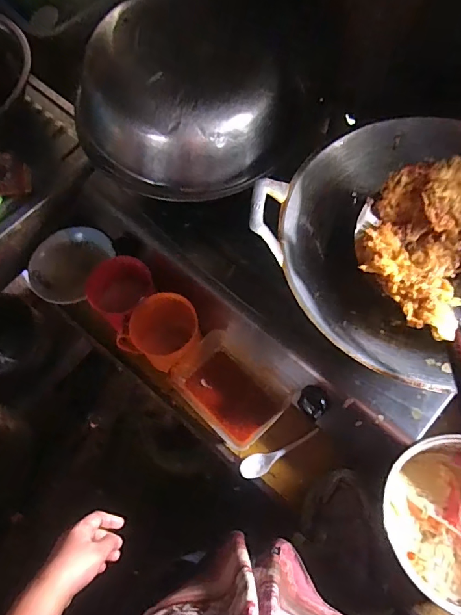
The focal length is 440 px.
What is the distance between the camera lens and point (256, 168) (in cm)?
67.8

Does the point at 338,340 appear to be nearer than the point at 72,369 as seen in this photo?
Yes

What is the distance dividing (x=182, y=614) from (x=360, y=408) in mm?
377

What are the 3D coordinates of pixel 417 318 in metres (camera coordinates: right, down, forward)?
(0.206, 0.013, 0.489)

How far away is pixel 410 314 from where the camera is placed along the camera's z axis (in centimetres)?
49.4

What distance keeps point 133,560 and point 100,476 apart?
0.851ft

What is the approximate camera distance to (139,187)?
2.216 ft

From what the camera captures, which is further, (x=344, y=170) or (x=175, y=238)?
(x=175, y=238)

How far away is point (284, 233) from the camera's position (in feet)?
1.926

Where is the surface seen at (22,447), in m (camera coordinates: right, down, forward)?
(-0.655, 0.441, 1.378)

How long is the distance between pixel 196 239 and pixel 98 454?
0.922 m

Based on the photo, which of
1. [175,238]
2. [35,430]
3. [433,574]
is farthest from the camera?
[35,430]

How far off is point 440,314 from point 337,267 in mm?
181

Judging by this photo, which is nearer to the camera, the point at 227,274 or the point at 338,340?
the point at 338,340

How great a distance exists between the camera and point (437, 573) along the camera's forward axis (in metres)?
0.575

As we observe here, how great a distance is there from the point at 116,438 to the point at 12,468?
13.30 inches

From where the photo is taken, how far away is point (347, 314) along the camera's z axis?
606 millimetres

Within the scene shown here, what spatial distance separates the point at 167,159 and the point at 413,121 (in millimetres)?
349

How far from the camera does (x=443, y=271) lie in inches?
21.79

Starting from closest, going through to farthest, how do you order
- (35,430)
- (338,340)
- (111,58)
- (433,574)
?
(338,340)
(433,574)
(111,58)
(35,430)

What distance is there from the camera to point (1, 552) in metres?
1.284

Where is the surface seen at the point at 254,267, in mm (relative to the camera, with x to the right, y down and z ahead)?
(39, -63, 711)

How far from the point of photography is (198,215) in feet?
2.374
